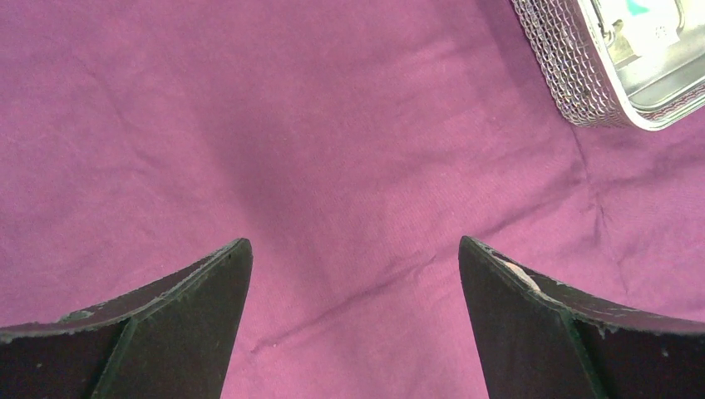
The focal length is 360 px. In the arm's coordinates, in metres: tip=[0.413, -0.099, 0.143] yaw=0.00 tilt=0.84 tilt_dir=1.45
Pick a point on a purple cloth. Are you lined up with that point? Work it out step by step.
Purple cloth: pixel (341, 130)
Going straight down, the gripper lands at: (334, 217)
Offset right in the image ≈ 0.006 m
Offset up in the image ≈ 0.065 m
Image right, in the arm's axes = (cos(yaw), sin(yaw)) = (cos(0.00), sin(0.00)) = (1.000, 0.000)
Image up, in the arm's axes = (-sin(yaw), cos(yaw)) = (0.000, 1.000)
Move = offset right × image right + offset up × image up = 0.006 × (1.000, 0.000) + 0.065 × (0.000, 1.000) = (0.006, 0.065) m
Goal = tip + move = (0.413, -0.099) + (0.006, 0.065) = (0.419, -0.034) m
Distance to move = √(0.006² + 0.065²) = 0.065 m
Lined up (within 0.02 m)? 0.065 ≥ 0.02, so no
